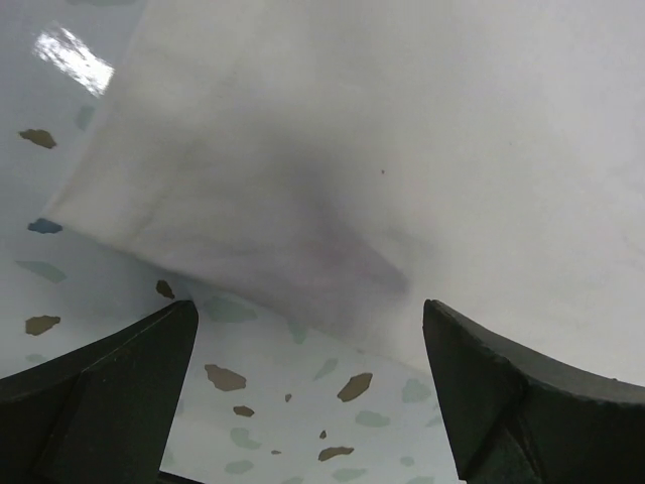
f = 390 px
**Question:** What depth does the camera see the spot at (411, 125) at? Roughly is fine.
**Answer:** approximately 14 cm

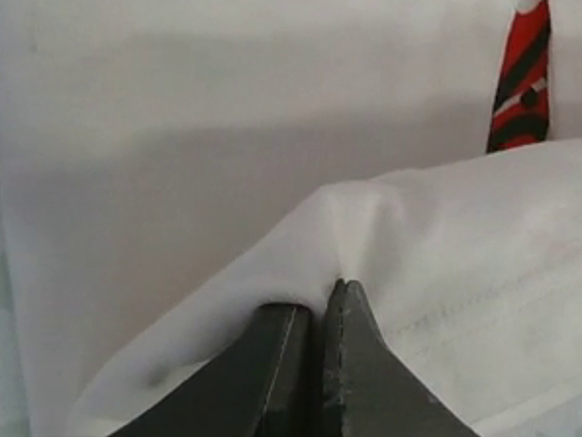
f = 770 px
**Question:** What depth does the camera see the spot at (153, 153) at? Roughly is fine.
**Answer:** approximately 19 cm

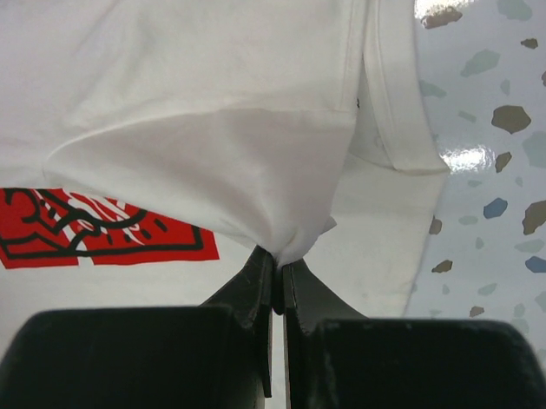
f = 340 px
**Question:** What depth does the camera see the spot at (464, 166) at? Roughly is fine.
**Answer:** approximately 22 cm

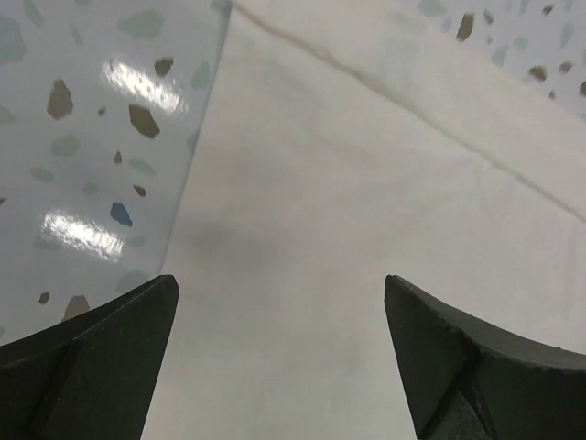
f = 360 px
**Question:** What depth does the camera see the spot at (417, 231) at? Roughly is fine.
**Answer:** approximately 27 cm

